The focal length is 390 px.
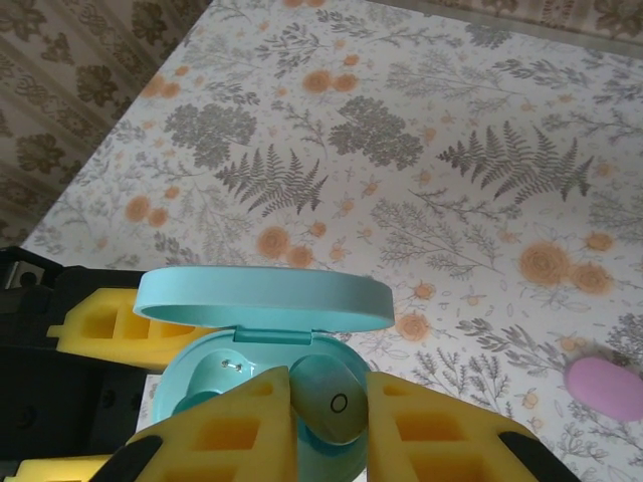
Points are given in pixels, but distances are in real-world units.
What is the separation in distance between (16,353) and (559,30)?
24.21 inches

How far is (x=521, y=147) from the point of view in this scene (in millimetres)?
434

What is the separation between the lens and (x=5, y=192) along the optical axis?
0.596m

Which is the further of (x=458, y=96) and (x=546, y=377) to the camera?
(x=458, y=96)

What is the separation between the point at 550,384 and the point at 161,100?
2.075 ft

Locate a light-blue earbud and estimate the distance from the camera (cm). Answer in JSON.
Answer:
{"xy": [331, 401], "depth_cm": 8.0}

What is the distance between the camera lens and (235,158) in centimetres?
53.1

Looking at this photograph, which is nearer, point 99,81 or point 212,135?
point 212,135

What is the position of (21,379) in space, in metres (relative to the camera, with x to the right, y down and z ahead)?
(-0.095, 0.043, 0.121)

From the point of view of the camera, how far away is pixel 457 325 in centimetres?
38.6

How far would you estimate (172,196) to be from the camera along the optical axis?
53.6 cm

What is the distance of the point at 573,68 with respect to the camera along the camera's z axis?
0.452 metres

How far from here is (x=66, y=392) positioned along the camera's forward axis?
0.136m

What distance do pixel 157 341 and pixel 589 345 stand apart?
379 mm

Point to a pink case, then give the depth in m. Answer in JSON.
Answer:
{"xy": [605, 386], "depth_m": 0.317}

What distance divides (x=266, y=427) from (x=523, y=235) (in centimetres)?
39.9

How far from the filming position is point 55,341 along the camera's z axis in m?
0.113

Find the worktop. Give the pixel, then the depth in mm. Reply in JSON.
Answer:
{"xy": [482, 151], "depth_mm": 444}

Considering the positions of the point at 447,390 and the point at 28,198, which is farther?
the point at 28,198

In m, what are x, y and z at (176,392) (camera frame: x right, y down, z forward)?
(-0.038, 0.039, 0.101)
